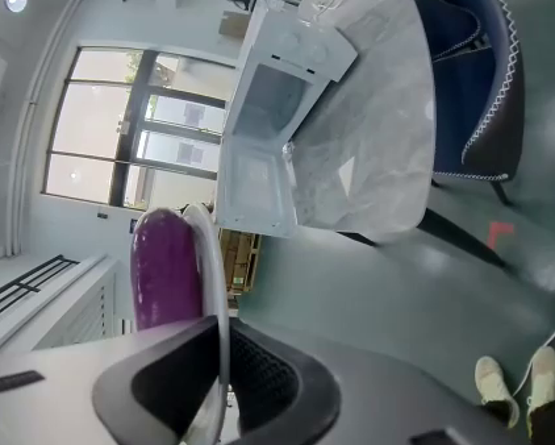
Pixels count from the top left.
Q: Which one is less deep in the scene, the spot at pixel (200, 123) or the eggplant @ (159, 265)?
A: Of the spot at pixel (200, 123) and the eggplant @ (159, 265), nearest the camera position is the eggplant @ (159, 265).
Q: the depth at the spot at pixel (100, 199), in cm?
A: Along the camera's viewing axis, the spot at pixel (100, 199) is 290.4 centimeters out.
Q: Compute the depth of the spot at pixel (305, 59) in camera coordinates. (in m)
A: The camera is separated from the spot at pixel (305, 59) by 0.415 meters.
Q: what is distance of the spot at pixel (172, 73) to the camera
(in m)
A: Relative to the camera, the spot at pixel (172, 73) sits at a depth of 3.095 meters.
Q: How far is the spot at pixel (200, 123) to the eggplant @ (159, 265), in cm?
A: The actual distance between the spot at pixel (200, 123) and the eggplant @ (159, 265) is close to 421.6 centimeters.
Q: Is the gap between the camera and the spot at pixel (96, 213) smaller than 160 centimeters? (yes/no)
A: No.
